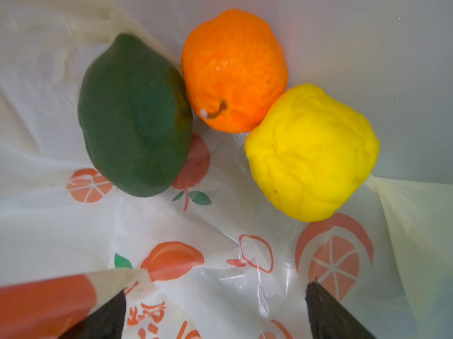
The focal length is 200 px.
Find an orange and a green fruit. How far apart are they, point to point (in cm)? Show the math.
Orange: at (232, 59), depth ≈ 11.0 cm
Green fruit: at (134, 113), depth ≈ 11.6 cm
Offset across the image ≈ 6.0 cm
Depth offset = 11.6 − 11.0 = 0.6 cm
Total distance = √(offset across the image² + depth offset²) = √(6.0² + 0.6²) = 6.0 cm
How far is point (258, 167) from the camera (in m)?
0.119
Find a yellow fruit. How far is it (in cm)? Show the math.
Pixel: (313, 145)
Opposite edges: (265, 117), (355, 190)
Span in pixels = √((355 − 265)² + (190 − 117)²) = 116 px
True span ≈ 6.0 cm
Distance from the camera = focal length × true span ÷ span in pixels = 200 × 6.0 ÷ 116 = 10.3 cm
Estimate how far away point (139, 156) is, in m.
0.118
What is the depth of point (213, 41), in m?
0.112
